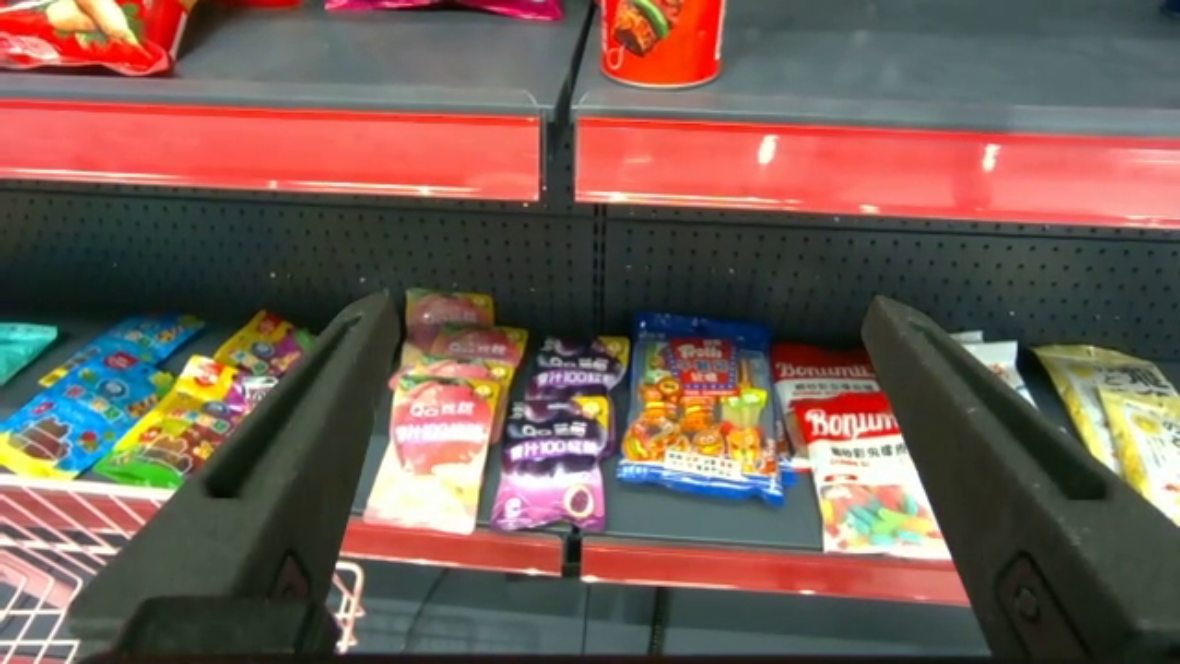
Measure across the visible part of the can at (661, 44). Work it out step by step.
True size ~ 6.0 cm
Edge pixels: (603, 44), (719, 44)
Size in the image = 719 - 603 = 116 px
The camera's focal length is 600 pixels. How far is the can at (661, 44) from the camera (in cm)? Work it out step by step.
Distance from the camera = focal length * true size / size in the image = 600 * 6.0 / 116 = 31.0 cm
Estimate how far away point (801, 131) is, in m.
0.27
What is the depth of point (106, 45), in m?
0.32
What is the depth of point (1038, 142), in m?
0.26
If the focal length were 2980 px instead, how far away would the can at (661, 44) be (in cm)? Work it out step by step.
Distance from the camera = focal length * true size / size in the image = 2980 * 6.0 / 116 = 154.1 cm
